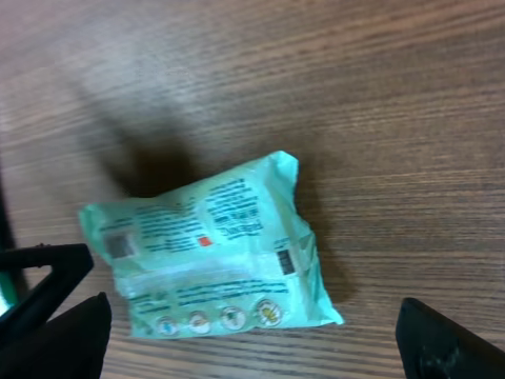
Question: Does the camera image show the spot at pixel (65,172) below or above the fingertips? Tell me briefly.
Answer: In the camera image, the spot at pixel (65,172) is above the fingertips.

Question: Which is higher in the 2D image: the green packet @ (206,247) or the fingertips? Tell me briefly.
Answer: In the 2D image, the green packet @ (206,247) appears higher than the fingertips.

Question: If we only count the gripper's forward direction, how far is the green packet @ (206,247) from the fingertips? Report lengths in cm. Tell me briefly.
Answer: The green packet @ (206,247) lies ahead of the gripper tips, along the gripper axis, by 5.9cm.

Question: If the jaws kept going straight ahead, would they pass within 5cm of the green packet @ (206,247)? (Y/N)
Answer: Y.

